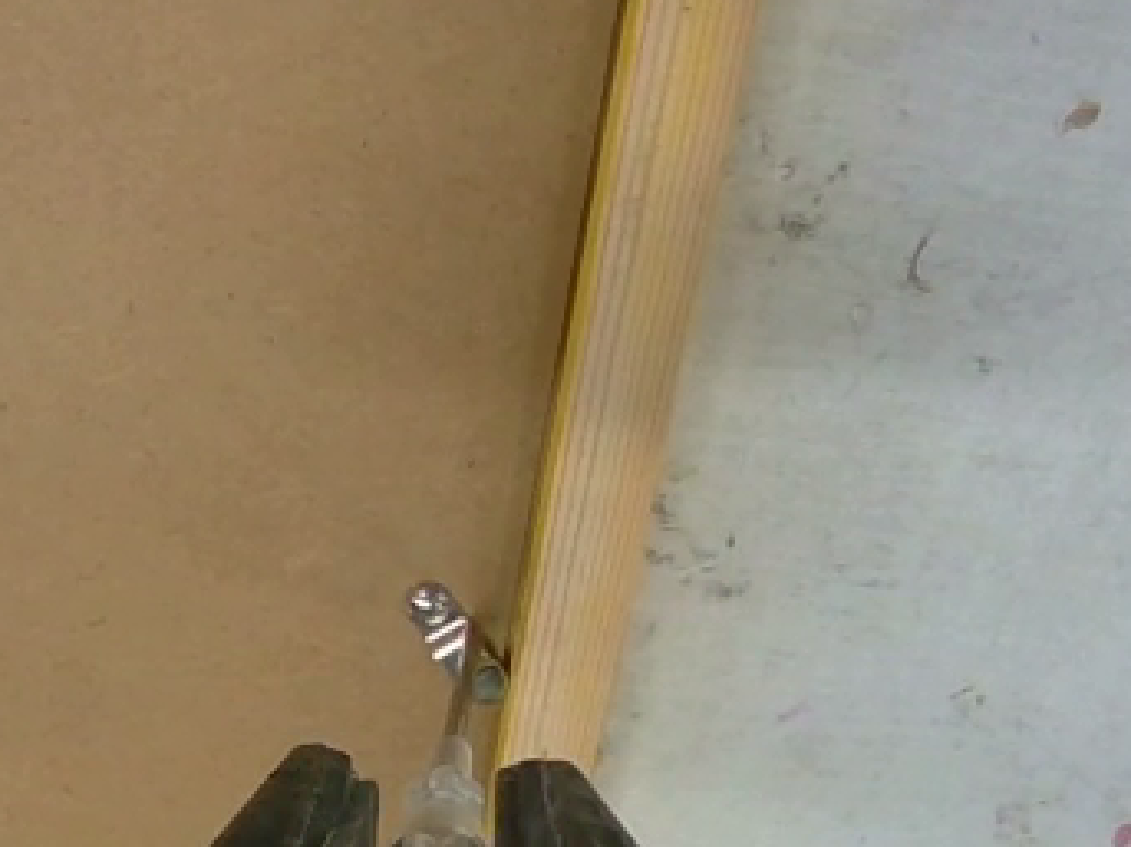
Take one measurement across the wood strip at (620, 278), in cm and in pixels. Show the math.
Actual size ≈ 1.7 cm
Opposite edges: (577, 270), (693, 294)
Size in pixels = √((693 − 577)² + (294 − 270)²) = 118 px
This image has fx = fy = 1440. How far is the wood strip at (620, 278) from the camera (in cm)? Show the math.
Depth = focal length × actual size / size in pixels = 1440 × 1.7 / 118 = 20.7 cm
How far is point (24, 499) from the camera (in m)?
0.217
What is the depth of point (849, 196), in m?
0.201
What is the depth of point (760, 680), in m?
0.242
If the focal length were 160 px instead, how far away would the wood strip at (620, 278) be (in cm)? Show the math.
Depth = focal length × actual size / size in pixels = 160 × 1.7 / 118 = 2.3 cm
